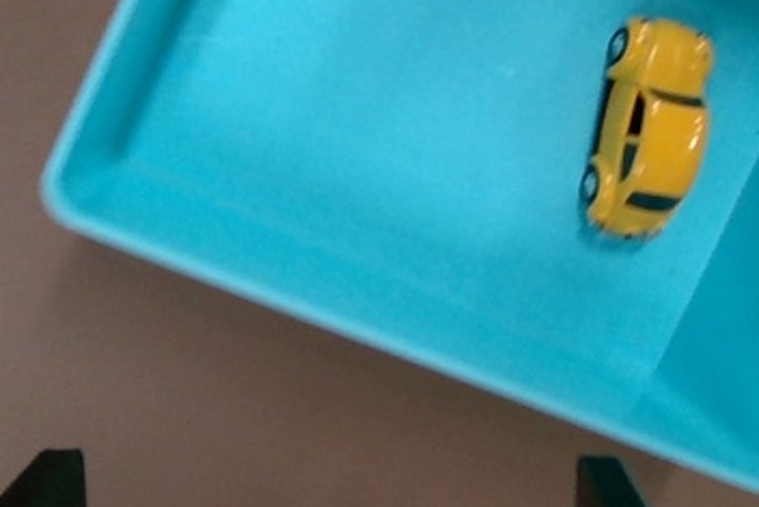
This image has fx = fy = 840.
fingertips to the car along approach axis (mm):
228
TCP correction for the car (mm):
right by 131, up by 52
